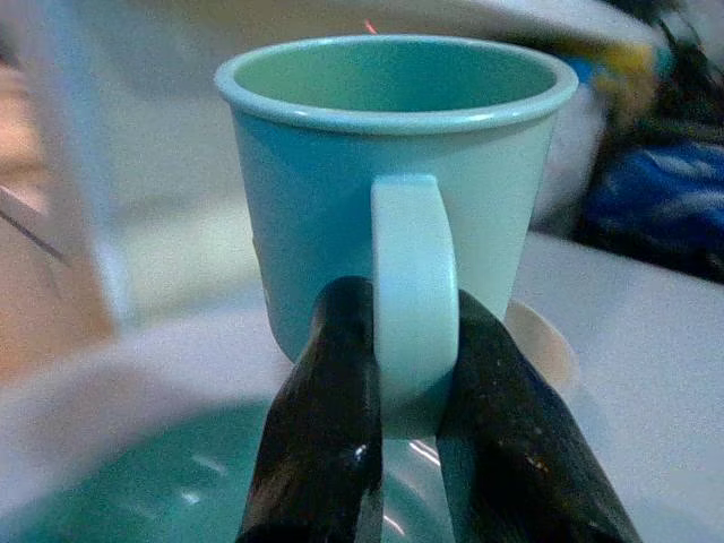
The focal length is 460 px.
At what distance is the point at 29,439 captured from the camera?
0.262m

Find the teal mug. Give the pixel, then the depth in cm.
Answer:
[389,171], 8.9 cm

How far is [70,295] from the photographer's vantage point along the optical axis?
0.378 metres

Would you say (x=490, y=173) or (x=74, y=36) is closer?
(x=490, y=173)

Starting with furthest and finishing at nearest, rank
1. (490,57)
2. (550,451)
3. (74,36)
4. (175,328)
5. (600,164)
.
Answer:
(600,164)
(175,328)
(74,36)
(490,57)
(550,451)

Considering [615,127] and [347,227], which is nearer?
[347,227]

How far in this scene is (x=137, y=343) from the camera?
0.350 m

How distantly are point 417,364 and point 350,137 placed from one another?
0.045 m

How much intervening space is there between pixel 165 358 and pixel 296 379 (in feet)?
1.015

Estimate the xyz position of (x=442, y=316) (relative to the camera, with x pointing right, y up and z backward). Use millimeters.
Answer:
(12, -7, -66)

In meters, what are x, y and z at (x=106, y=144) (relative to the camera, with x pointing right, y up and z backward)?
(-0.185, 0.089, -0.331)

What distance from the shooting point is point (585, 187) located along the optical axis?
28.97 inches

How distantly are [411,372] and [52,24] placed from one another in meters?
0.337

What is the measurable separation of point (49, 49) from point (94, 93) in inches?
1.34

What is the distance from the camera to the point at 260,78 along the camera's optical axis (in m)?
0.134

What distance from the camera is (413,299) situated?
66 millimetres

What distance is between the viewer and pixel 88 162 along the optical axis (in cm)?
32.6

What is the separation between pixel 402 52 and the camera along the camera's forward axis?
0.498 ft
